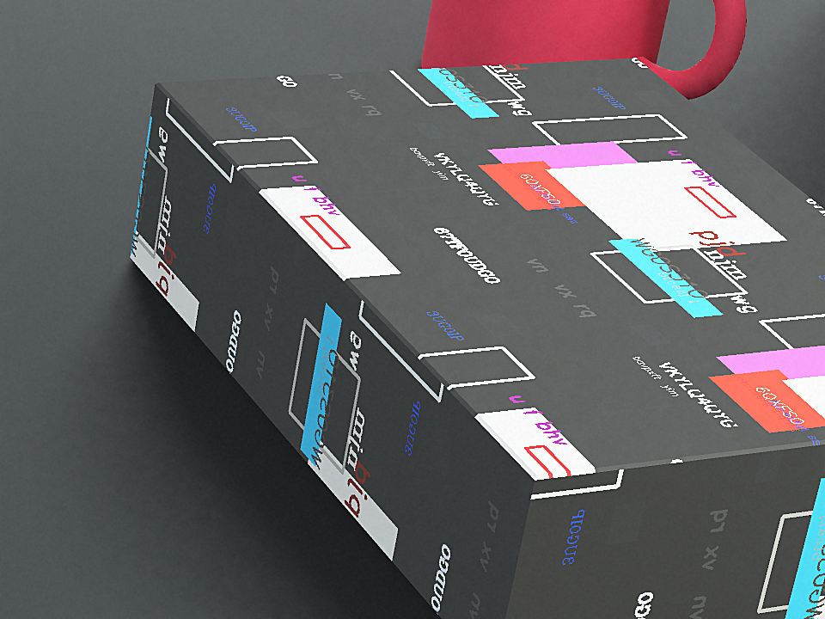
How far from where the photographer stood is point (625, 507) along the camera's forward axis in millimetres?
767

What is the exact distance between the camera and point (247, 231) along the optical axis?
34.24 inches

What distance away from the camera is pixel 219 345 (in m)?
0.891

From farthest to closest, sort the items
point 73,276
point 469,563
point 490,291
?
point 73,276
point 490,291
point 469,563

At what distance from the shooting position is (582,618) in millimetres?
778

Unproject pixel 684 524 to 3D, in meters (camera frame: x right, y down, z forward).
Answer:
(0.065, 0.051, 0.779)

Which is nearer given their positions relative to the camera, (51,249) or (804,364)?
(804,364)

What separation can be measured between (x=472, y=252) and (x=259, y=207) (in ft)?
0.192

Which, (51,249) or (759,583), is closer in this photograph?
(759,583)

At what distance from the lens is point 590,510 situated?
2.501ft

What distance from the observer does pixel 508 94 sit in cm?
94.8

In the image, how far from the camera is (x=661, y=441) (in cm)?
77.5

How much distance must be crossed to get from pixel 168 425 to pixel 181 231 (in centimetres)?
7.2

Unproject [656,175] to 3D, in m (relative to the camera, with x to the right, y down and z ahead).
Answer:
(0.068, -0.037, 0.914)

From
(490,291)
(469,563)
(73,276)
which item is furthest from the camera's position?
(73,276)

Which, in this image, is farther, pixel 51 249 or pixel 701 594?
pixel 51 249

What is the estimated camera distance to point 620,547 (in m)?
0.773

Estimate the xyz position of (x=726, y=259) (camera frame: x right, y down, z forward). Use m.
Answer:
(0.084, -0.013, 0.872)

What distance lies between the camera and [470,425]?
2.537ft

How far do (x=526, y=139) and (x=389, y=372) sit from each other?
0.447 feet

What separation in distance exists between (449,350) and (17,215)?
7.94 inches

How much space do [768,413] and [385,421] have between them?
9.5 cm

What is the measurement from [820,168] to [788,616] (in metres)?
0.301
